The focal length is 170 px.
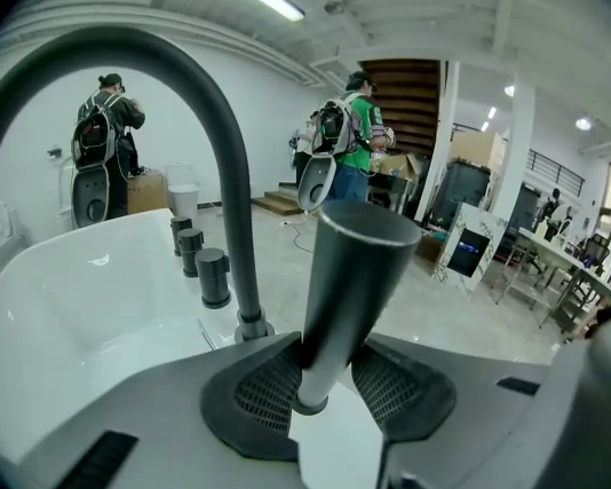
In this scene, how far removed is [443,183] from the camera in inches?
70.85

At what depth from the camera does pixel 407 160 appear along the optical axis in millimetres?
1738

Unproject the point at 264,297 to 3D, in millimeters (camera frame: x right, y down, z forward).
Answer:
(-266, 338, 1078)

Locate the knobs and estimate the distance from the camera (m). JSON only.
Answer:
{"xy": [214, 277], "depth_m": 0.233}

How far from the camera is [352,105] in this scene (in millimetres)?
1025

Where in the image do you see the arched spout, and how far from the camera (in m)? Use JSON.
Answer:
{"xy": [225, 133], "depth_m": 0.102}

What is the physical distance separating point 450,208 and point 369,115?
162.7 cm

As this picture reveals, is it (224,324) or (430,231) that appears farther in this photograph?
(430,231)

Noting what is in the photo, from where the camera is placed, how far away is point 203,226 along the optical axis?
1.987 m

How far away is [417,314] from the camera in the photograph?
1015mm

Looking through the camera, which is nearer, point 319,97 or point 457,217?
point 457,217

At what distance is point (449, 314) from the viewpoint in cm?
101.0

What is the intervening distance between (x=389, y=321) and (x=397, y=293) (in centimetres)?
34.5

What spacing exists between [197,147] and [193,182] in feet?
1.688

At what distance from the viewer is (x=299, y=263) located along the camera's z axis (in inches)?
58.39

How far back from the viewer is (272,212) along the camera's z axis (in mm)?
2756

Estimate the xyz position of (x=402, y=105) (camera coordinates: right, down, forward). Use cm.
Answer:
(164.8, -251.1, 231.8)

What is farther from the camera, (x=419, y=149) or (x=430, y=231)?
(x=419, y=149)

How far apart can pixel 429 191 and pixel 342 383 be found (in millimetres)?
2302
